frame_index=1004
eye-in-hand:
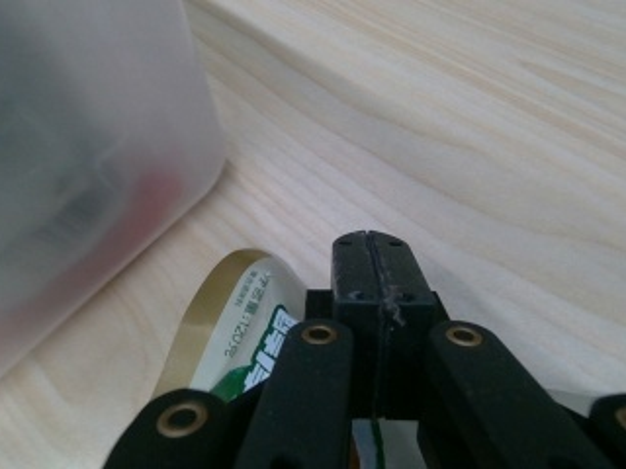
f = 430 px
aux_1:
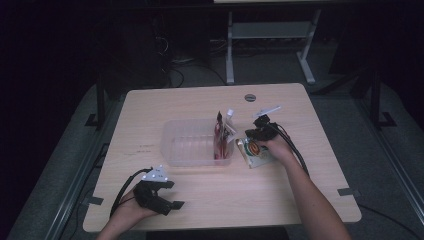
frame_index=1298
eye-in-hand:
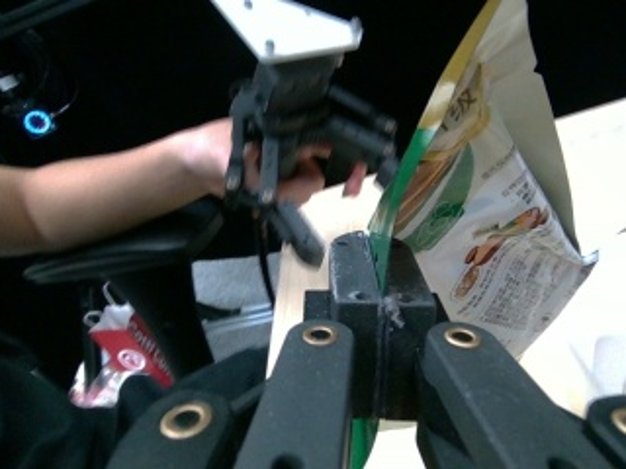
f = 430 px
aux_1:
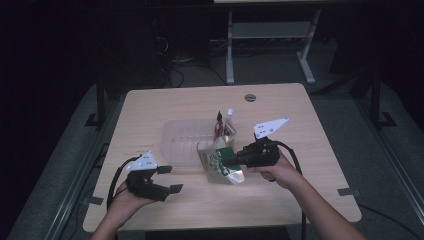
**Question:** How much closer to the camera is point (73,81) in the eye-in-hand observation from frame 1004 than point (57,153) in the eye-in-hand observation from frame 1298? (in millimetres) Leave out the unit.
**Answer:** 1069

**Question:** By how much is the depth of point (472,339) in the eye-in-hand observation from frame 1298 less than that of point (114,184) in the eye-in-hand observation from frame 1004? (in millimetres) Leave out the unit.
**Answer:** 40

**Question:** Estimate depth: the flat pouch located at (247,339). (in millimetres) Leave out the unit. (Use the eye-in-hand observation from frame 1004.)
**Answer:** 110

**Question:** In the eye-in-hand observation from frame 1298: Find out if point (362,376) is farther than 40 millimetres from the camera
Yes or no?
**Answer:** yes

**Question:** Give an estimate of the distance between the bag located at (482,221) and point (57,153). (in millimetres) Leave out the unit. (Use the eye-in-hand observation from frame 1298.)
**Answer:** 1268

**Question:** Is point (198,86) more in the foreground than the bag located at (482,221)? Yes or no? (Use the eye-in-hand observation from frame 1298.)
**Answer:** no

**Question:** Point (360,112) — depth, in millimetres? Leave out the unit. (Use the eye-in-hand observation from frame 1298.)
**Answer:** 283

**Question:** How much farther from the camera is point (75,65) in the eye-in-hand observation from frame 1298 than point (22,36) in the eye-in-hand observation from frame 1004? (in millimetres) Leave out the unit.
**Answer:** 954

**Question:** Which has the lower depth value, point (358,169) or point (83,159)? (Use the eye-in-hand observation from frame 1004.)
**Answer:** point (83,159)

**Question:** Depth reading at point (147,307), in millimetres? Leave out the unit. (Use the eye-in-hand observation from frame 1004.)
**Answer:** 136

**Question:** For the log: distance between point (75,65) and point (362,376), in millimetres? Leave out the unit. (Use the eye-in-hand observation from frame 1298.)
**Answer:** 1189

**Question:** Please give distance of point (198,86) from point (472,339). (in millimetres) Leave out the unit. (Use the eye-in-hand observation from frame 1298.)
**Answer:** 1075

